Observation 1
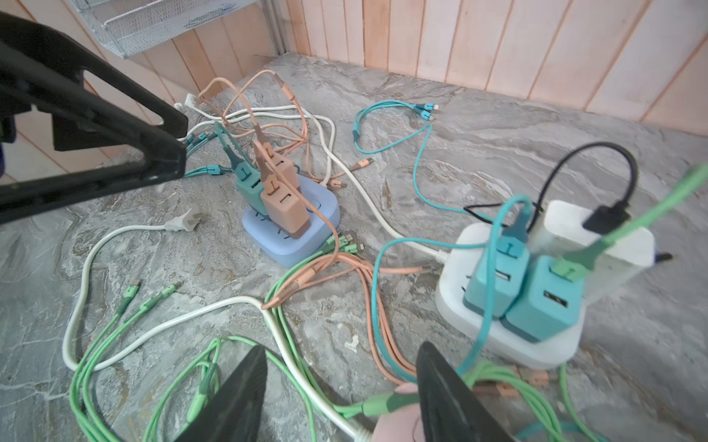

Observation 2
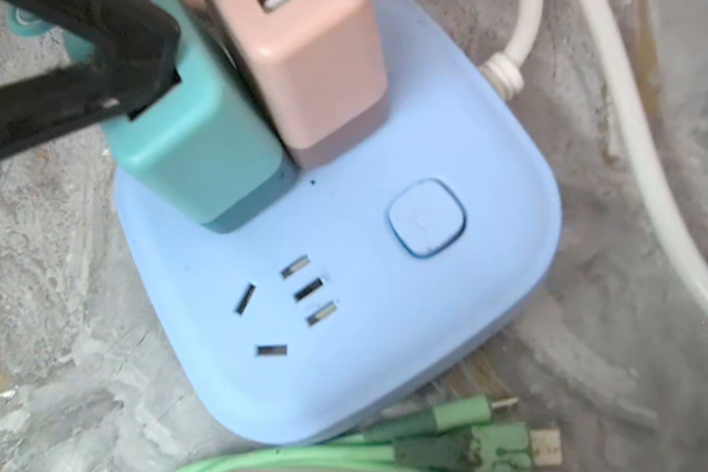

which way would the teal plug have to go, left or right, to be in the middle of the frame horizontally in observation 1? Left
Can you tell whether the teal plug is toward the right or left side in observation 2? Left
